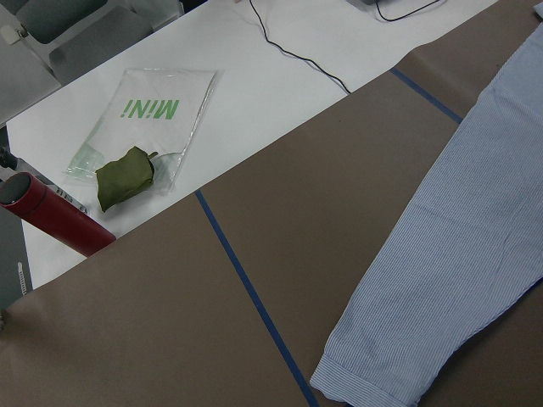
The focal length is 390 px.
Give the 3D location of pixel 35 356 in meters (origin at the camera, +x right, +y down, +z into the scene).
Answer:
(-0.352, 0.224, 0.584)

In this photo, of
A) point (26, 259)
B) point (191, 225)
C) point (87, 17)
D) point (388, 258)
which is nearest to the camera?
point (388, 258)

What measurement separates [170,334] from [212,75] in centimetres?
65.4

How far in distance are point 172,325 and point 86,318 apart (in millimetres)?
148

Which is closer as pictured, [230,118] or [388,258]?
[388,258]

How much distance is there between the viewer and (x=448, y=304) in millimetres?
471

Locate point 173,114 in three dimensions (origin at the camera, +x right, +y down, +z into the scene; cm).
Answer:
(-23.4, -21.8, 93.7)

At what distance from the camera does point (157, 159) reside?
0.874 metres

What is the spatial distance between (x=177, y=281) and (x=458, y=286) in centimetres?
38.1

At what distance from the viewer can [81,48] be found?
1.835 meters

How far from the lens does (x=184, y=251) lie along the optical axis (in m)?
0.607

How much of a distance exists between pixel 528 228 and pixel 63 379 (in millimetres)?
654

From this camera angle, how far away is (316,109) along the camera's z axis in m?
0.829

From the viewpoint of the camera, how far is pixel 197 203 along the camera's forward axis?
2.120ft

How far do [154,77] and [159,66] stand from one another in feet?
0.142

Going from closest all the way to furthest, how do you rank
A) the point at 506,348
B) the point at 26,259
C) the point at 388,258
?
the point at 506,348, the point at 388,258, the point at 26,259

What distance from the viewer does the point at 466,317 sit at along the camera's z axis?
1.487 ft

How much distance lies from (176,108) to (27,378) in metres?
0.626

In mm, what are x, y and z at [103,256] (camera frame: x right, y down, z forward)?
(-275, 83, 643)

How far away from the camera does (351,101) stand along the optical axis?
2.203 feet

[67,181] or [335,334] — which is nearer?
[335,334]

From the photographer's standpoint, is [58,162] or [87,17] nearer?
[58,162]

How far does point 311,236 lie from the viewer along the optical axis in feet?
1.850
